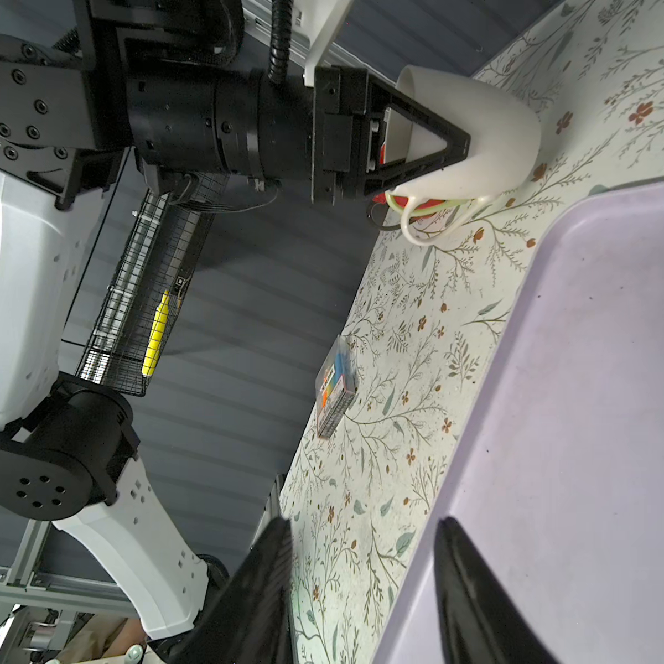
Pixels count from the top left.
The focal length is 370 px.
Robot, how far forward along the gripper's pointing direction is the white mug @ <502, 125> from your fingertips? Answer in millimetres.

227 mm.

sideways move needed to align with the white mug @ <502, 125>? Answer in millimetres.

Right: 100 mm.

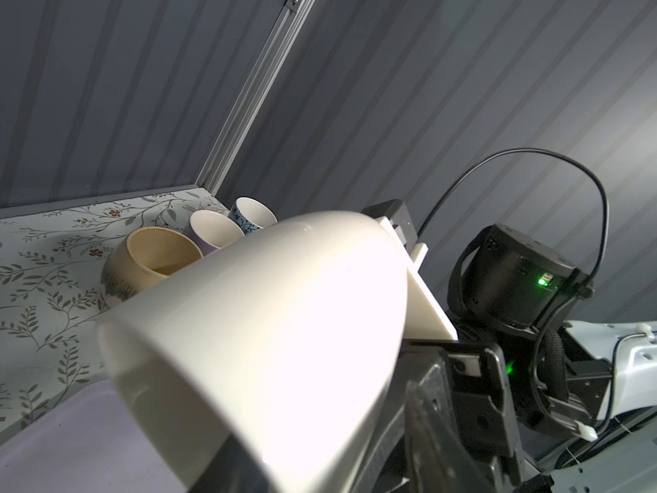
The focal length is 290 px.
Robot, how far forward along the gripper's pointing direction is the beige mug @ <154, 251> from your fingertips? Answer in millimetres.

270 mm.

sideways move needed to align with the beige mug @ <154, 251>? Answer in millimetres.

Left: 235 mm.

